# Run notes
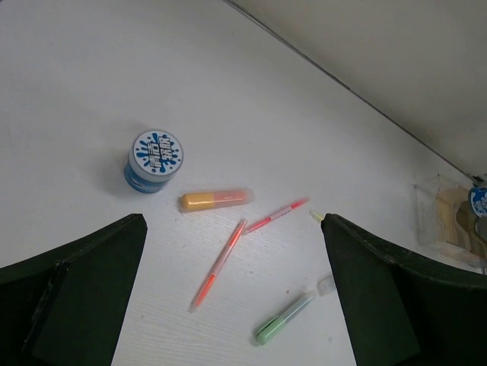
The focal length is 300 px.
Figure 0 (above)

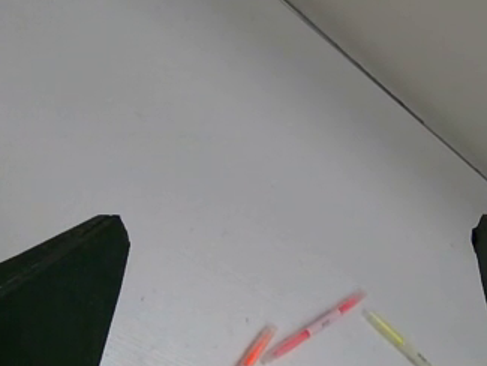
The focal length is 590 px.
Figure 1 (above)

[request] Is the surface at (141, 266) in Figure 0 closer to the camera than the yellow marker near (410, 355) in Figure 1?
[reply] yes
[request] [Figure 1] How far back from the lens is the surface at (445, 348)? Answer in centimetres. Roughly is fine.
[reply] about 66cm
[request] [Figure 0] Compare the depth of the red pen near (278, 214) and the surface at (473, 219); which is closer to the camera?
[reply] the red pen near (278, 214)
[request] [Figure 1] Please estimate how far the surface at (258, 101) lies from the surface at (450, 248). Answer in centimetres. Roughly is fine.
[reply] about 32cm
